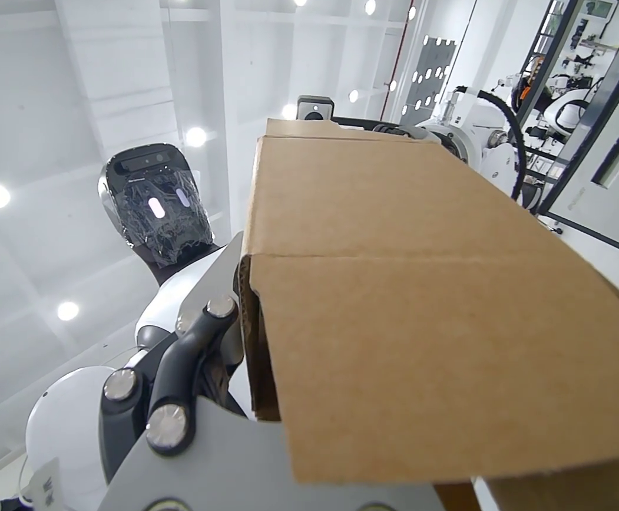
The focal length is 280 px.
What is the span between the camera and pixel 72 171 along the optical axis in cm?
307.8

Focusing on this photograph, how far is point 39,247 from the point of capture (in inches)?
121.76

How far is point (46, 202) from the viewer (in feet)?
9.813

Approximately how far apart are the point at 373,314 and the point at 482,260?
0.037m

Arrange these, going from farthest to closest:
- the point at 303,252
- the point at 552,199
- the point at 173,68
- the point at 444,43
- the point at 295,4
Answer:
the point at 444,43 > the point at 295,4 > the point at 173,68 > the point at 552,199 > the point at 303,252

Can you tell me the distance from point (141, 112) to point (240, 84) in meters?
1.428

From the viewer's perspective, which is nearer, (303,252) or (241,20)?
(303,252)

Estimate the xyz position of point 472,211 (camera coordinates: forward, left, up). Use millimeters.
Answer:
(95, -52, 14)

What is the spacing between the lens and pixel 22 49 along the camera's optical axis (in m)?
2.333

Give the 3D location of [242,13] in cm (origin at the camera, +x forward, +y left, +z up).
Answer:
(346.5, 89.9, 326.9)

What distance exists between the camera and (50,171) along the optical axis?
2.919 meters

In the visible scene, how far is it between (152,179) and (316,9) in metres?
5.272

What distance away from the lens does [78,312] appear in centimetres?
366.5

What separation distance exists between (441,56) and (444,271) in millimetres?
7282

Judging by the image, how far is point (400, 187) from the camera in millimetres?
101

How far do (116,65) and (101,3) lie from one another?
0.627 m

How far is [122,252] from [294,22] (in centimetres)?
430.3

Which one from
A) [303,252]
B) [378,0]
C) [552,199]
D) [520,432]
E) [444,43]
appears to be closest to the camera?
[520,432]

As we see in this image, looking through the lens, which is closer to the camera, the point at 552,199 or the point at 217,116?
the point at 552,199

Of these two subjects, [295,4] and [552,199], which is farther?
[295,4]

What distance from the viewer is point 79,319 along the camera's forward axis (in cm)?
370.9

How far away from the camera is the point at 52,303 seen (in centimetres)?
339.4

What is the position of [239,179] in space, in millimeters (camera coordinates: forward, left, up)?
(4344, 1155, 1186)
